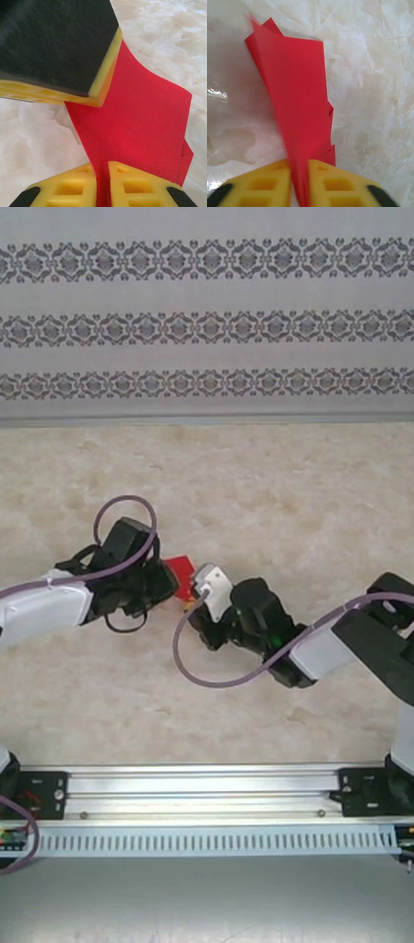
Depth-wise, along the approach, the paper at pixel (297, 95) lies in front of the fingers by 5.9 cm.
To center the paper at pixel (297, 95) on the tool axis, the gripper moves 0.3 cm to the left and 1.8 cm up.
